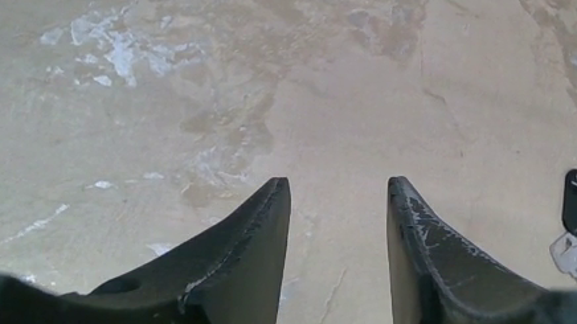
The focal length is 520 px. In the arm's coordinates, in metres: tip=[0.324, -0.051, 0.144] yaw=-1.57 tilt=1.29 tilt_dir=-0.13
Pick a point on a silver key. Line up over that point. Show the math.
Silver key: pixel (567, 250)
Where the gripper would land: (246, 252)
Gap right in the picture ≈ 0.211 m
Gap up in the picture ≈ 0.012 m
Picture right, in the arm's axes = (cos(yaw), sin(yaw)) = (cos(-1.57), sin(-1.57)) = (0.001, -1.000)
Picture up, in the arm's axes = (-sin(yaw), cos(yaw)) = (1.000, 0.001)
Move = gap right · picture right + gap up · picture up = 0.211 · (0.001, -1.000) + 0.012 · (1.000, 0.001) = (0.012, -0.211) m
Goal = tip + move = (0.324, -0.051) + (0.012, -0.211) = (0.336, -0.262) m
Length of the move = √(0.012² + (-0.211)²) = 0.211 m
Already lined up (within 0.02 m)? 0.211 ≥ 0.02, so no
